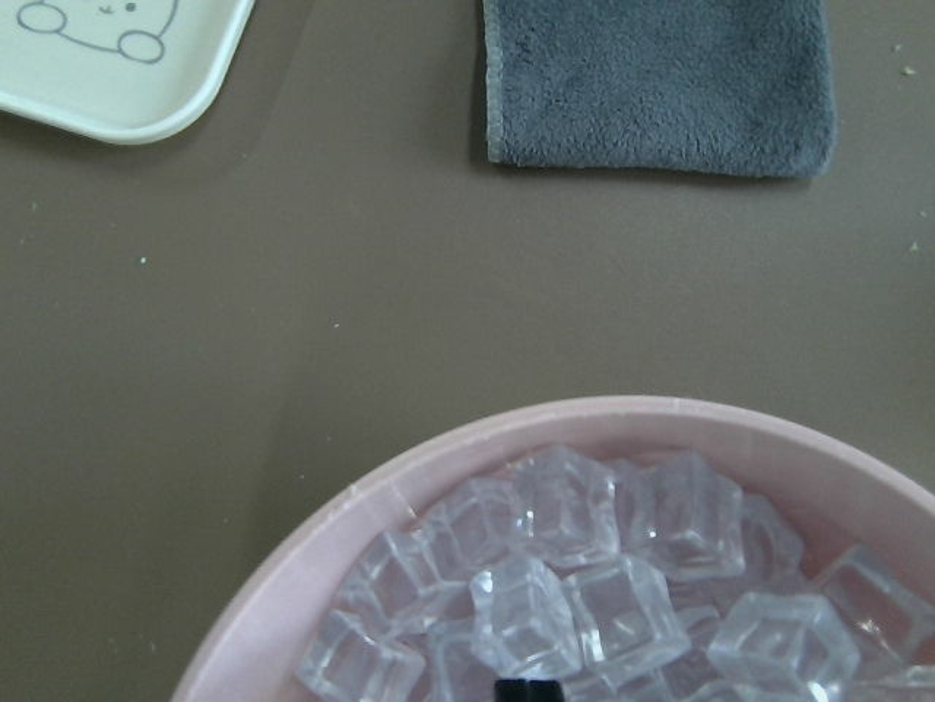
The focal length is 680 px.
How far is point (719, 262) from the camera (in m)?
0.245
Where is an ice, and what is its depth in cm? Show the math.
Location: (523, 628)
Opposite edges: (476, 618), (572, 616)
Apparent size = √((572 − 476)² + (618 − 616)²) = 96 px
Real size ≈ 2.3 cm
Depth = focal length × real size ÷ apparent size = 680 × 2.3 ÷ 96 = 16.3 cm
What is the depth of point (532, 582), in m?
0.164
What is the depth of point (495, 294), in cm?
24.4
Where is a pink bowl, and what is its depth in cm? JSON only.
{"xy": [842, 497], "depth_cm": 15.2}
